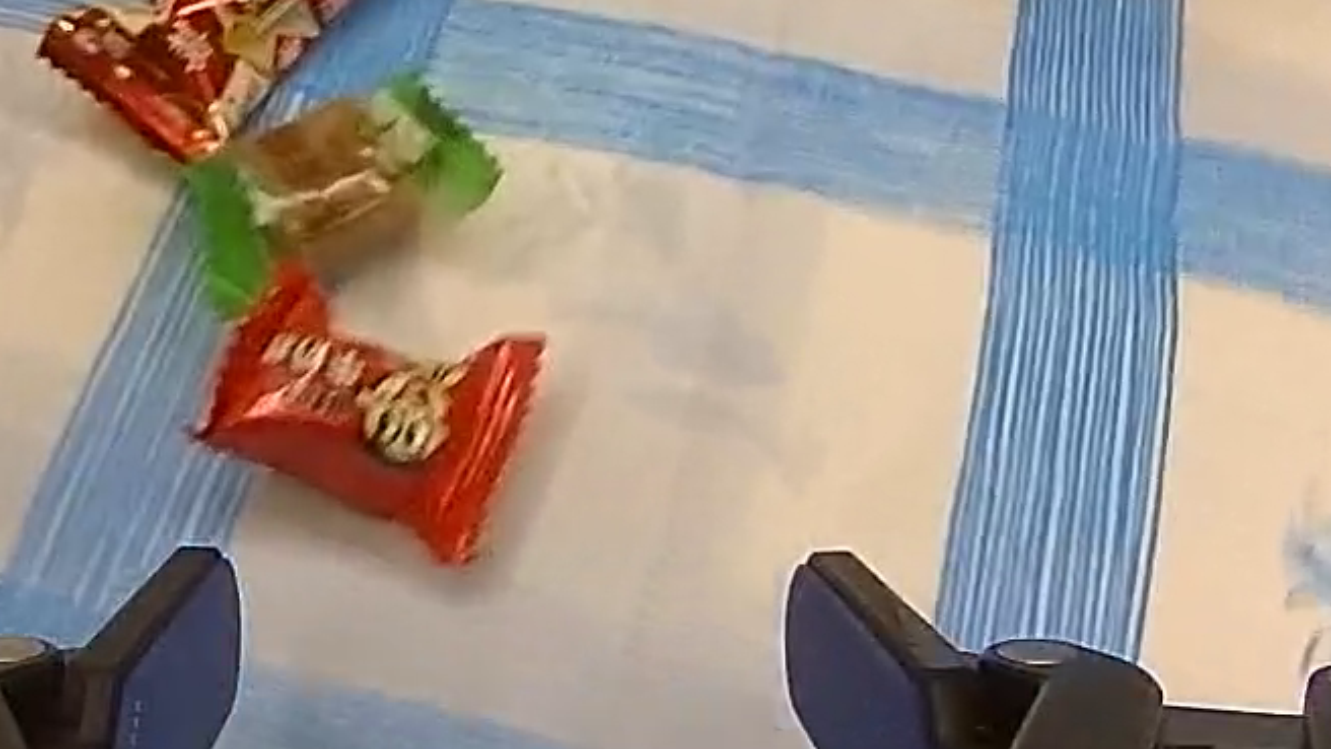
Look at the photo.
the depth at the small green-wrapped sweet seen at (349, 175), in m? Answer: 0.206 m.
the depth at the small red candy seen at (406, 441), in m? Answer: 0.183 m.
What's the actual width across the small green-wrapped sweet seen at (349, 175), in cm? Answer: 2.2 cm.
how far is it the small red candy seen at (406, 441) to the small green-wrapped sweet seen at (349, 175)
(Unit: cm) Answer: 4.1 cm.
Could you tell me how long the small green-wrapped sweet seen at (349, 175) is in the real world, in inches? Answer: 1.5 in.
